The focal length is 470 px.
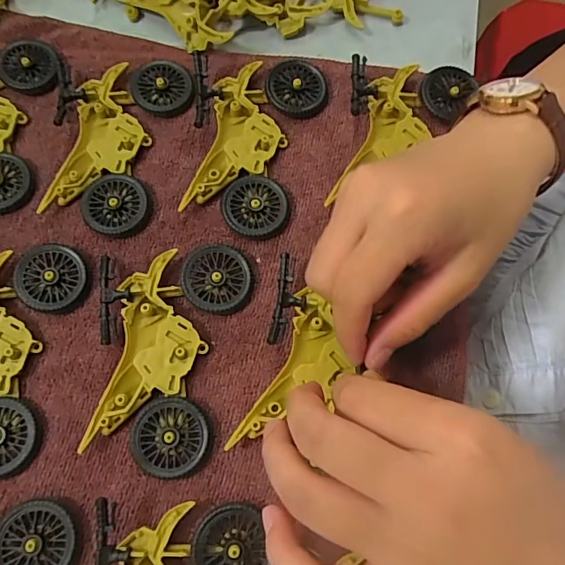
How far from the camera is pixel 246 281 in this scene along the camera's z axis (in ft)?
0.824

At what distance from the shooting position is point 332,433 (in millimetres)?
153

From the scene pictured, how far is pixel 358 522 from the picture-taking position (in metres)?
0.143

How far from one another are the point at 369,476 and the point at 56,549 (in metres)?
0.156

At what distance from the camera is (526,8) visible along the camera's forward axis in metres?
0.700

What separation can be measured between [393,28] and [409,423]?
0.278 m

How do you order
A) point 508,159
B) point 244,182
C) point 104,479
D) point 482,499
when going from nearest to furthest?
point 482,499 → point 508,159 → point 104,479 → point 244,182

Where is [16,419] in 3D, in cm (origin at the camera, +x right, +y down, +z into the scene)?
(-13.2, 6.8, 23.0)

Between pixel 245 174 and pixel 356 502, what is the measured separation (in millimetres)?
190

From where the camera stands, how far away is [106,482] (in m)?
0.225

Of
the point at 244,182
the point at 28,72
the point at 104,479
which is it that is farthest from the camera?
the point at 28,72

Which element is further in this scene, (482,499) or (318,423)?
(318,423)

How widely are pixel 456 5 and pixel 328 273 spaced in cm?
25.1

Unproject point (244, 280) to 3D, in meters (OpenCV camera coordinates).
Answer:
(-0.020, -0.001, 0.251)

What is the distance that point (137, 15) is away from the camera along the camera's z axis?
32.3 centimetres

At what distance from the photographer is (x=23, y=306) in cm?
24.9

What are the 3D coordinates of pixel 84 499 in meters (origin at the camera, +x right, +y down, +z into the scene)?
(-0.095, 0.104, 0.222)

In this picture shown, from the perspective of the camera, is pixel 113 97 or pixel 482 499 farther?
pixel 113 97

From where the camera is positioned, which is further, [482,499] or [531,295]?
[531,295]

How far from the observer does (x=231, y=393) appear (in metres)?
0.238

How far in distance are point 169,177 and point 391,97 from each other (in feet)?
0.465

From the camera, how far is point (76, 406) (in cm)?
23.6

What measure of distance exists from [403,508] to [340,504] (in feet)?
0.062
